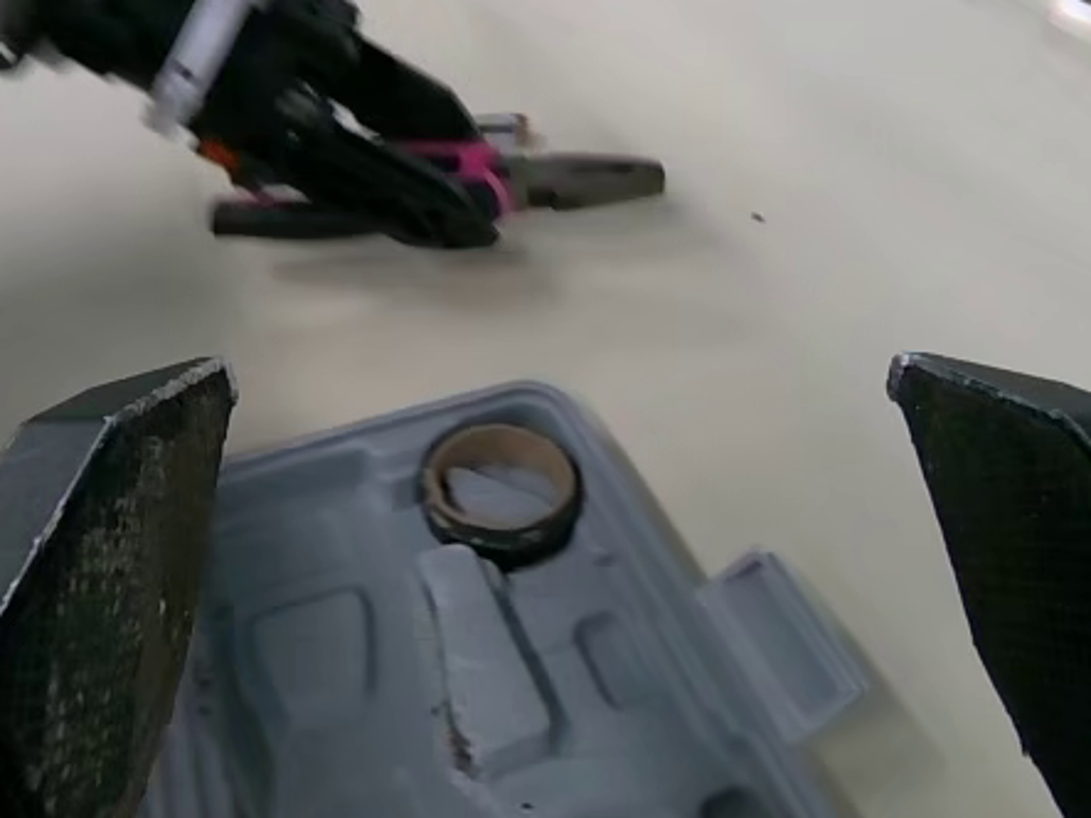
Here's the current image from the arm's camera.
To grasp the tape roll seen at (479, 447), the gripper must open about 43mm.
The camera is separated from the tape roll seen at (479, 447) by 268mm.
